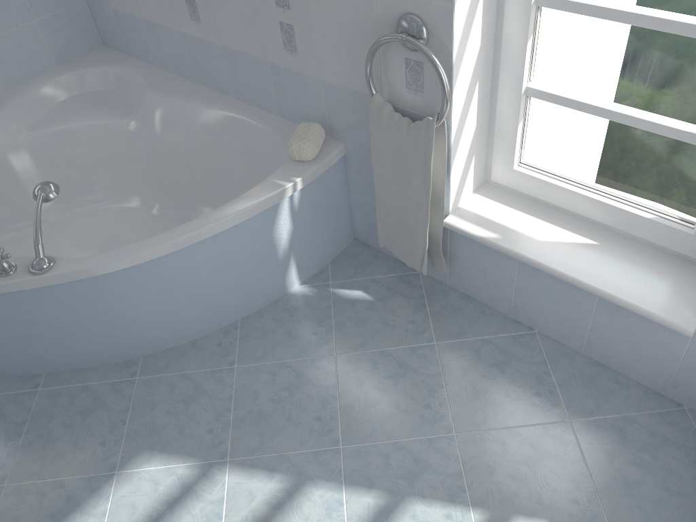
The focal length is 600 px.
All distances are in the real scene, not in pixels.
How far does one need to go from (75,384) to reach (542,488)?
150 cm

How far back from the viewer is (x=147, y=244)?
5.91 feet

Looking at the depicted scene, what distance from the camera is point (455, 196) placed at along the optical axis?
1906 millimetres

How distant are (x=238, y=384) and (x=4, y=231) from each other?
1383 mm

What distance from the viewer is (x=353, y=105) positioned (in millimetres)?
1934

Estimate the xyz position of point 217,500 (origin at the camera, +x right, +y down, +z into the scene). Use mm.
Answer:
(-365, 668, 1680)

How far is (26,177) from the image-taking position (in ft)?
8.39

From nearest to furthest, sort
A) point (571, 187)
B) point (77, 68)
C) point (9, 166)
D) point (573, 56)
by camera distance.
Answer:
point (573, 56), point (571, 187), point (9, 166), point (77, 68)

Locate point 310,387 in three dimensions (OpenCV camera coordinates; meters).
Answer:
(-0.12, 0.40, 1.91)

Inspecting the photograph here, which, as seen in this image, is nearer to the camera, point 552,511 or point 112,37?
point 552,511

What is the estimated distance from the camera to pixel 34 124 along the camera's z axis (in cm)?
258

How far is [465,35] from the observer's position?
61.5 inches

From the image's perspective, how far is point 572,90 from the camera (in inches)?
63.7

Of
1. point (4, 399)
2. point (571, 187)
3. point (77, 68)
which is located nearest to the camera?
point (571, 187)

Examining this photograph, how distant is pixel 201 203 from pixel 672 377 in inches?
72.3

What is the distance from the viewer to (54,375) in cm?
205

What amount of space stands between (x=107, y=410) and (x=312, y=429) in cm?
68

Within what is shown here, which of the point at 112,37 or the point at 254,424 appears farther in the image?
the point at 112,37

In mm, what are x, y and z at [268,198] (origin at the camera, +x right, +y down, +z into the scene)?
(-253, -197, 1910)

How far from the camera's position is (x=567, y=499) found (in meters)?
1.58

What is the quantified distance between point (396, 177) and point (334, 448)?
85 cm

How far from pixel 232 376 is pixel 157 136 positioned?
1092 millimetres
